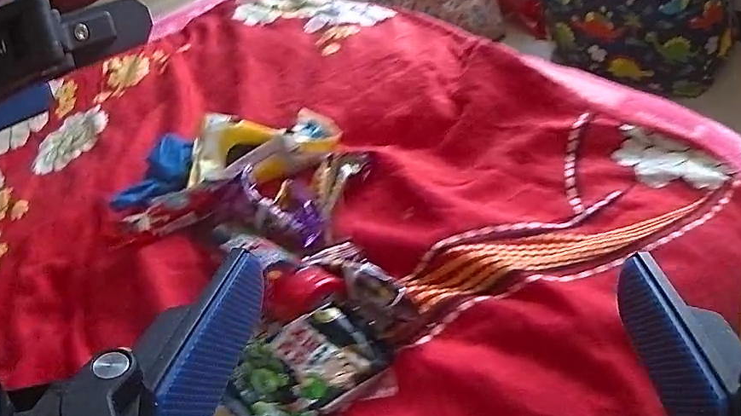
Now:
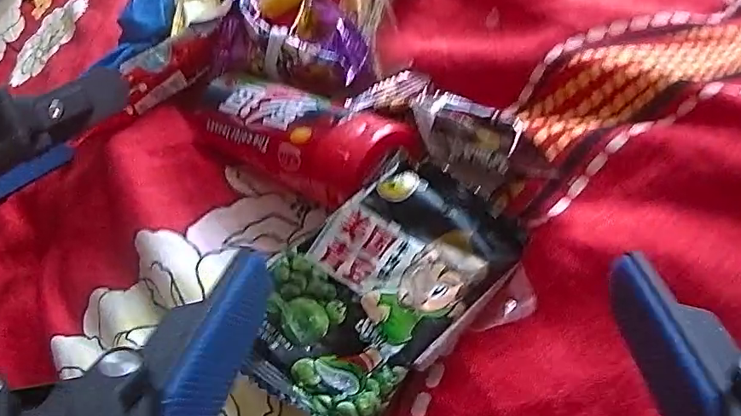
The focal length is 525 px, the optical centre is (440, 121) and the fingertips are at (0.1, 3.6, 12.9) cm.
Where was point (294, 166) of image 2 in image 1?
[267, 293]
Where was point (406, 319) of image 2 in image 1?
[321, 386]
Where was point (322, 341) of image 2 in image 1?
[272, 394]
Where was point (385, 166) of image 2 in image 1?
[322, 302]
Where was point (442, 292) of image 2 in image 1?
[343, 375]
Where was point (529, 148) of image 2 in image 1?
[407, 304]
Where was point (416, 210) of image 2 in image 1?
[335, 329]
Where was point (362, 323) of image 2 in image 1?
[296, 387]
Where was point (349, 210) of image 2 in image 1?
[296, 324]
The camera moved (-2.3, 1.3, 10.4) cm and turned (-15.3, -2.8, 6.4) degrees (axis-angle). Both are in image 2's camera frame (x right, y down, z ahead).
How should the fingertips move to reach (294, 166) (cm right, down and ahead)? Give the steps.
Same point in image 1: (267, 293)
Lens distortion: too large to triangulate
Depth: about 16.2 cm
Right of the camera: about -4.7 cm
Down from the camera: about 1.4 cm
From the fingertips = (right, down, depth) - fingertips = (-4.7, 1.4, 16.2) - (0.1, 3.6, 12.9) = (-4.8, -2.2, 3.3) cm
Is that point where the fingertips would close? no
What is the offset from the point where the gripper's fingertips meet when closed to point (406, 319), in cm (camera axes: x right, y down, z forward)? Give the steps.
Same point in image 1: (321, 386)
Lens distortion: too large to triangulate
Depth: about 12.0 cm
Right of the camera: about -0.8 cm
Down from the camera: about 4.8 cm
From the fingertips = (right, down, depth) - fingertips = (-0.8, 4.8, 12.0) - (0.1, 3.6, 12.9) = (-0.9, 1.2, -0.9) cm
Is that point where the fingertips would close? yes
